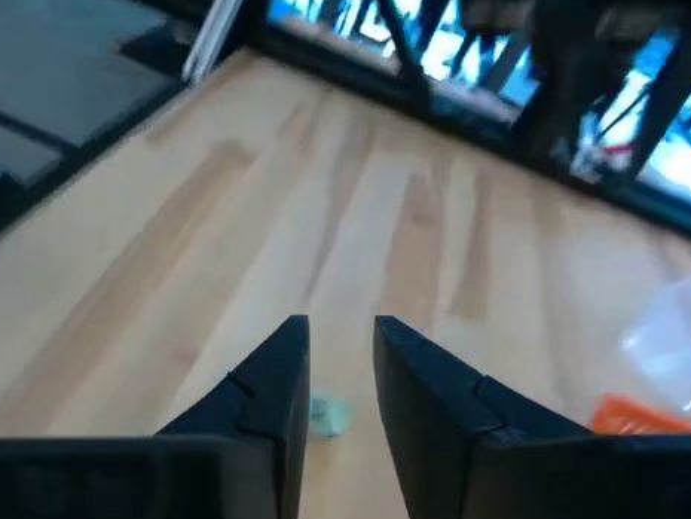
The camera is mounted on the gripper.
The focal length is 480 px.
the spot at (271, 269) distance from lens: 0.33 m
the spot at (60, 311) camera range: 0.25 m
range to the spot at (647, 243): 0.56 m
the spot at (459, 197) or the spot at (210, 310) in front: the spot at (210, 310)
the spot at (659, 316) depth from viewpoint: 0.46 m
